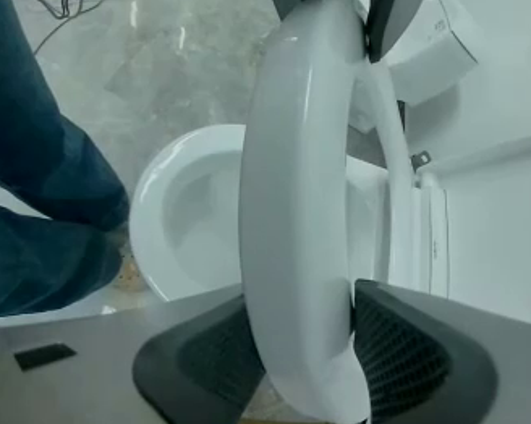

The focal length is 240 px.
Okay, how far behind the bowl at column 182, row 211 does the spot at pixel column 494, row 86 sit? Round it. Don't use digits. Four inches.
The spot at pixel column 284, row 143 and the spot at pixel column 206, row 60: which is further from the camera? The spot at pixel column 206, row 60.
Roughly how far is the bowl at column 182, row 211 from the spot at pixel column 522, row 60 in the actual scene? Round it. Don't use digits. Forty-five inches.
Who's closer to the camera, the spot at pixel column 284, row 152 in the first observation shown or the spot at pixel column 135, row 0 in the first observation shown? The spot at pixel column 284, row 152 in the first observation shown.
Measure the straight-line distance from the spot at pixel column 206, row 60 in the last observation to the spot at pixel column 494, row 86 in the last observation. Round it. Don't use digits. Forty-five inches.
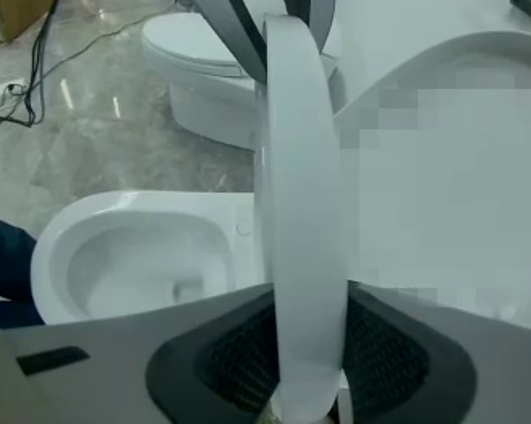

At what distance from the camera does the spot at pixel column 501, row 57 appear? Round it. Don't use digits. Six inches.
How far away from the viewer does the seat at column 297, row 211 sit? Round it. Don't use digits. Three inches.
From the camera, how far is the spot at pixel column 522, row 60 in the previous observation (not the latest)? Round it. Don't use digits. Eighteen inches.
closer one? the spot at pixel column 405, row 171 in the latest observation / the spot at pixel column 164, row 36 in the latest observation The spot at pixel column 405, row 171 in the latest observation.
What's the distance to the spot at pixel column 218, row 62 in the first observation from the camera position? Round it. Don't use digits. Thirty-five inches.
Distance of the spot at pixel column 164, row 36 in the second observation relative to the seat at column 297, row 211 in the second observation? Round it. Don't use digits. Thirty-eight inches.
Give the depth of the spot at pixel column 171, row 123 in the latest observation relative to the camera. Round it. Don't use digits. Forty-three inches.
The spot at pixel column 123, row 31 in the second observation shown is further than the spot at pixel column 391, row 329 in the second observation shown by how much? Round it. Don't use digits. Forty-nine inches.
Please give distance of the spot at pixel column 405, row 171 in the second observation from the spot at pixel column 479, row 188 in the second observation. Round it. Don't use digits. Four inches.
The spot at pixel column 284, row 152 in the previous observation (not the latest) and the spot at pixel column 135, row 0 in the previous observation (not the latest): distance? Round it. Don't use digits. Fifty-two inches.
